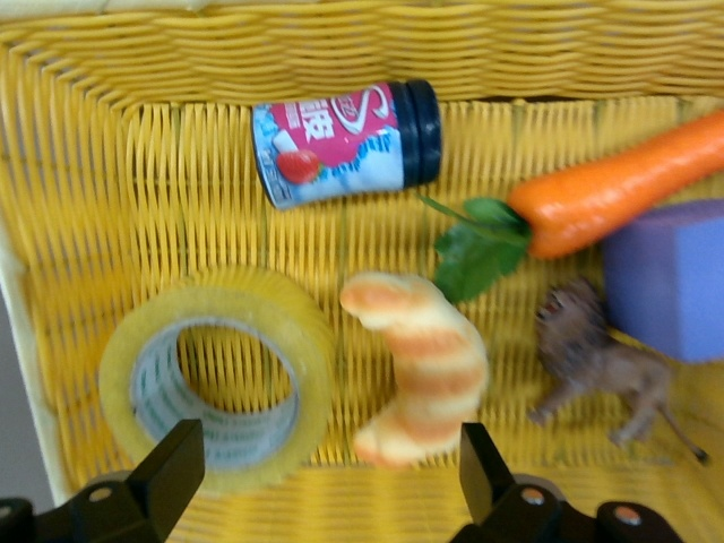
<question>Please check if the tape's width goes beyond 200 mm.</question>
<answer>no</answer>
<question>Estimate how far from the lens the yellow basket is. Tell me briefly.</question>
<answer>The yellow basket has a depth from the camera of 230 mm.</answer>
